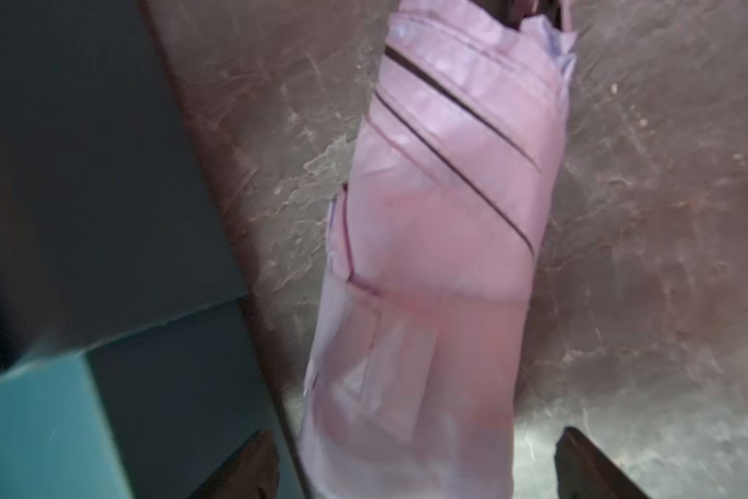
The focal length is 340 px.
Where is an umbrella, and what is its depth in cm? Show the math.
Pixel: (436, 253)
Endpoints: (327, 226), (537, 257)
Size in the image = sqrt((537 - 327)^2 + (257 - 226)^2) = 212 px
Physical size ≈ 6.3 cm
Distance from the camera = focal length * physical size / size in the image = 340 * 6.3 / 212 = 10.1 cm
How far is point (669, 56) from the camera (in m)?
0.11
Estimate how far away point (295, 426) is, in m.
0.14
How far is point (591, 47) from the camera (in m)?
0.11
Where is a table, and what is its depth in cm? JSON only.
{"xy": [719, 223], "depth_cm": 11.1}
